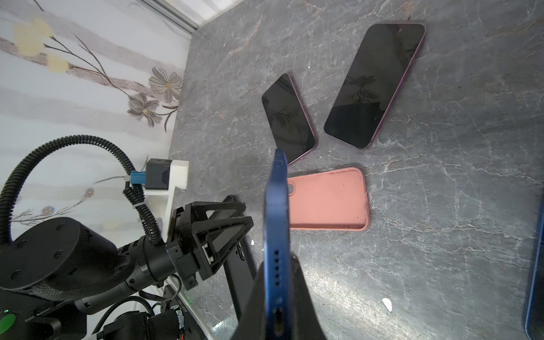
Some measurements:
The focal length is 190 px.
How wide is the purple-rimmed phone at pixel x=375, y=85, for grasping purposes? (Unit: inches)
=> 2.7
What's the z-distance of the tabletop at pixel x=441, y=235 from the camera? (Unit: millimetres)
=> 192
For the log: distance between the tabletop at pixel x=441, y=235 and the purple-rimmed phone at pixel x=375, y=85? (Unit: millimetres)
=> 172
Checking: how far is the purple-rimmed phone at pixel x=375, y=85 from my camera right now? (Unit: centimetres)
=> 24.2
